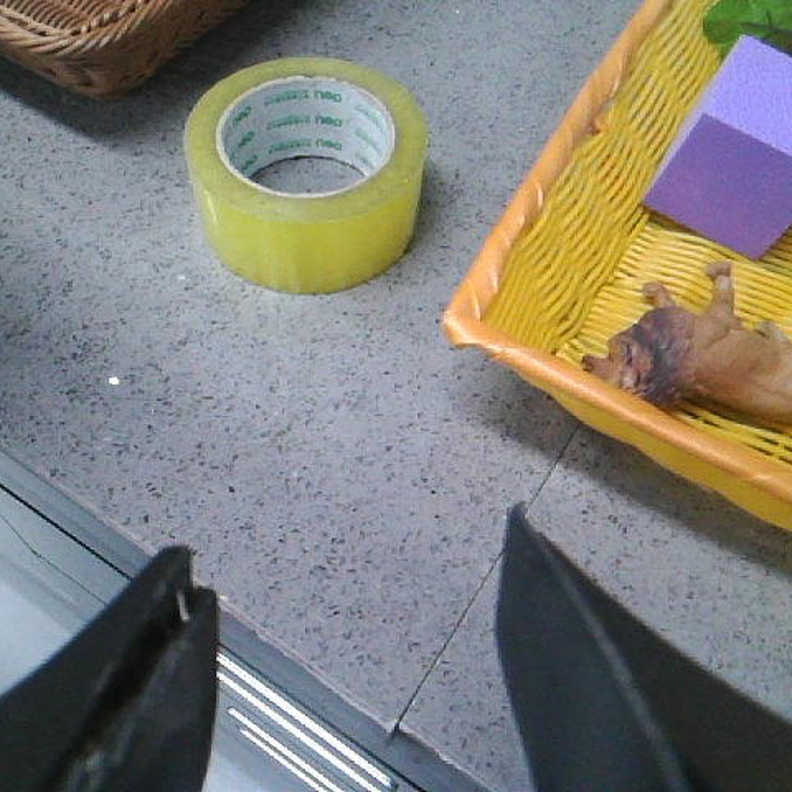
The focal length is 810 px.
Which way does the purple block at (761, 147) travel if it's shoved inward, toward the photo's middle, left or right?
left
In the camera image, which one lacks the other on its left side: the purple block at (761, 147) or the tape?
the tape
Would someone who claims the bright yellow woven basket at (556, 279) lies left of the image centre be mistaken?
yes
